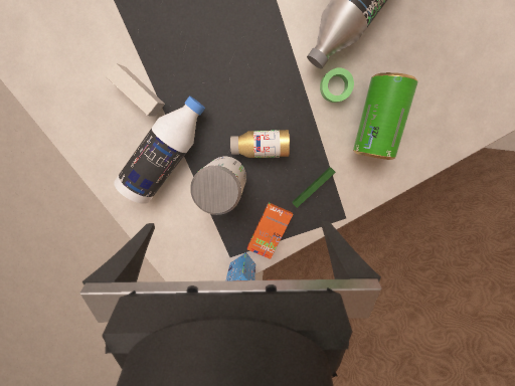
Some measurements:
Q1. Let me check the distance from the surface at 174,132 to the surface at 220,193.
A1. Approx. 122 mm

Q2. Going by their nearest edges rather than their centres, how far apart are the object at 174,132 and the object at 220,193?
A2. Approx. 40 mm

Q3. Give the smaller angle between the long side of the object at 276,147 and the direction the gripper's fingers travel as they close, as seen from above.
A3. Approx. 2°

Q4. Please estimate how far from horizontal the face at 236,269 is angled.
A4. Approx. 90°

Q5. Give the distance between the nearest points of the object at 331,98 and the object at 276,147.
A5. Approx. 79 mm

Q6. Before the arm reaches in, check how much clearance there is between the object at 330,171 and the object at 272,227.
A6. Approx. 15 mm

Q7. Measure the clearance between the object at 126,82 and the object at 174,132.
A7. Approx. 17 mm

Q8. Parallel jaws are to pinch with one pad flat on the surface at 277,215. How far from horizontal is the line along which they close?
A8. Approx. 89°

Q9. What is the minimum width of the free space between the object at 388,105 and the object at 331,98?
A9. Approx. 23 mm

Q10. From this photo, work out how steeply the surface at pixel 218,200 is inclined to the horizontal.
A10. Approx. 0°

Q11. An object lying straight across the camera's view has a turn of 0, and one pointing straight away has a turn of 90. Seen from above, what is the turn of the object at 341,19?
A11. Approx. 54°

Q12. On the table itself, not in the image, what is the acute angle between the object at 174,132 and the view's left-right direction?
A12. Approx. 50°

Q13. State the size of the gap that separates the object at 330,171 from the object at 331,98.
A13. Approx. 109 mm

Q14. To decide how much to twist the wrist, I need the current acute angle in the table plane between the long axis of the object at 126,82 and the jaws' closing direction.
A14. Approx. 44°

